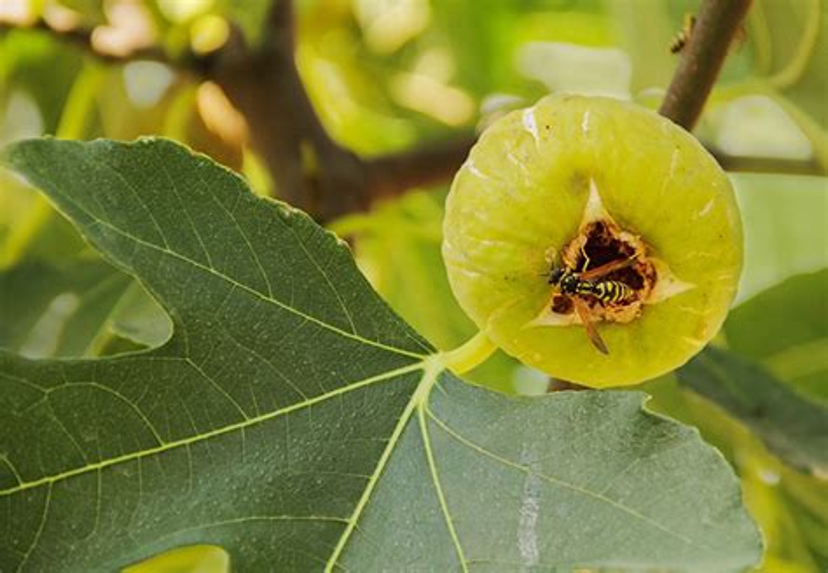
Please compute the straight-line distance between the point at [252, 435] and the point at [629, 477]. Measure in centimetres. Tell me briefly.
~6.4 centimetres
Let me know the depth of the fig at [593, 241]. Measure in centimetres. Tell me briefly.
The camera is 36.6 centimetres from the fig at [593, 241].
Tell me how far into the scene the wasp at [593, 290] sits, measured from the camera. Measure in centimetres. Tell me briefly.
Estimated at 35.9 centimetres.
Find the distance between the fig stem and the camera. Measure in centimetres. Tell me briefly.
Looks like 38.6 centimetres.
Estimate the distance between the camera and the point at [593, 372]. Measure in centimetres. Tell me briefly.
Somewhere near 37.0 centimetres.
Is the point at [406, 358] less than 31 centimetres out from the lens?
nope
